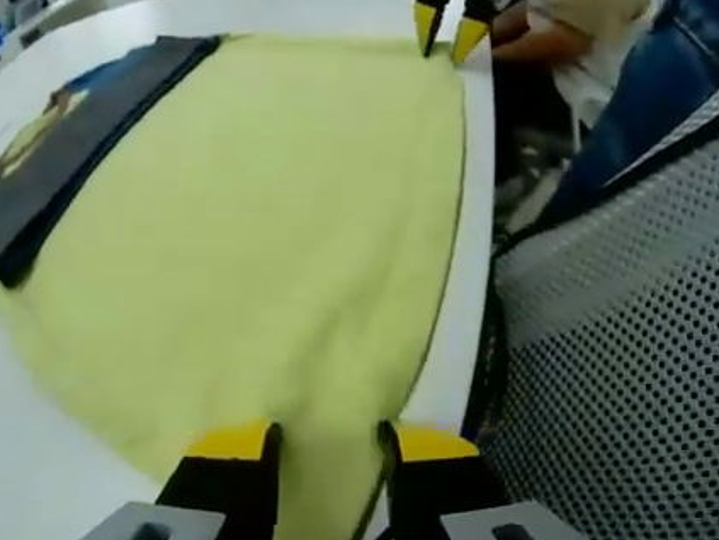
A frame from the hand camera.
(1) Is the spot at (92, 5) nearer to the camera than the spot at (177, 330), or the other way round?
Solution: spot at (177, 330)
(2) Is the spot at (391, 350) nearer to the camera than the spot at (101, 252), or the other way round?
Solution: spot at (391, 350)
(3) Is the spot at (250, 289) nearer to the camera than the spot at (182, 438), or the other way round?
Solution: spot at (182, 438)
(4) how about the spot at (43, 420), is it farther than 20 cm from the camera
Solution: No
